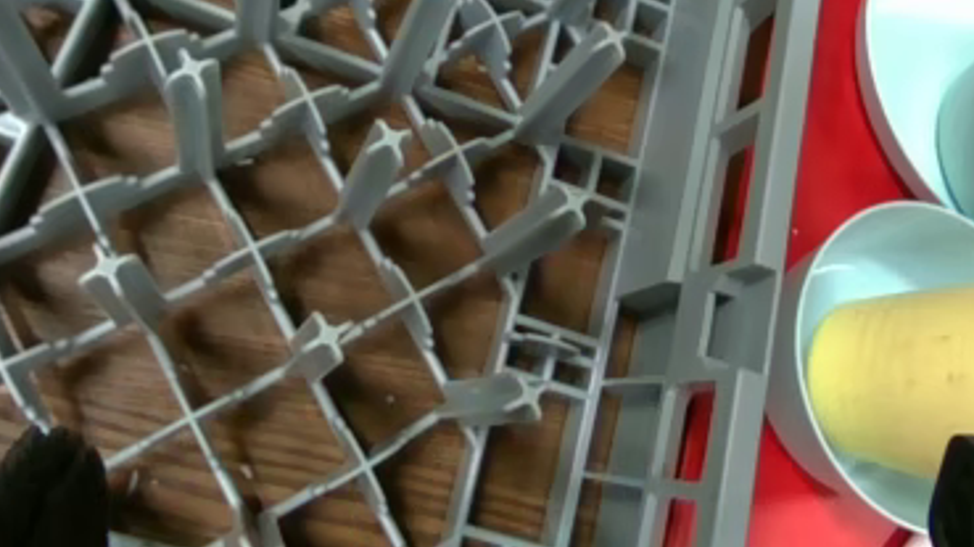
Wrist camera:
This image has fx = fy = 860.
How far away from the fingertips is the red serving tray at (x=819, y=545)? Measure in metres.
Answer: 0.277 meters
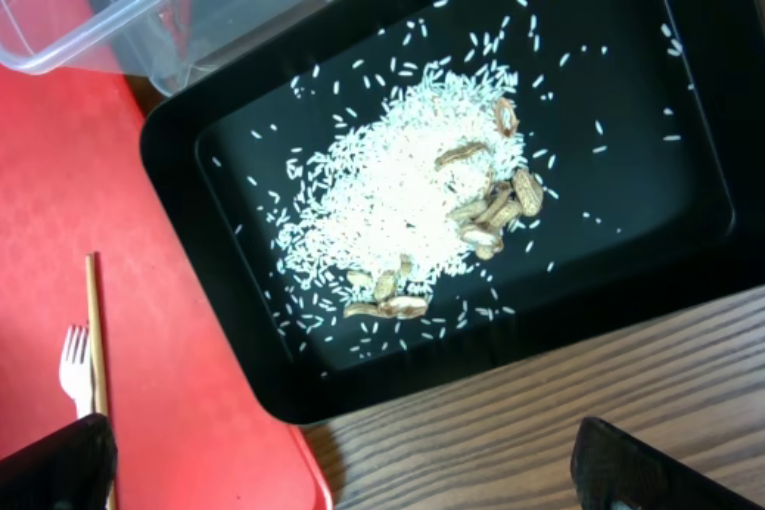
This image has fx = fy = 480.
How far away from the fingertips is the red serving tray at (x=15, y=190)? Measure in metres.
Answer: 0.322 meters
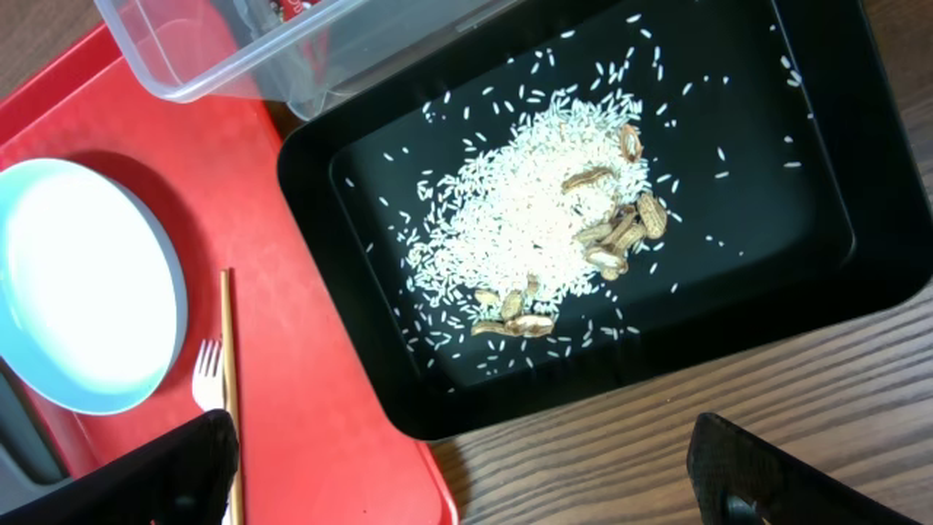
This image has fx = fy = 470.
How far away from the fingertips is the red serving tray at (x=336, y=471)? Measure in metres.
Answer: 0.275 meters
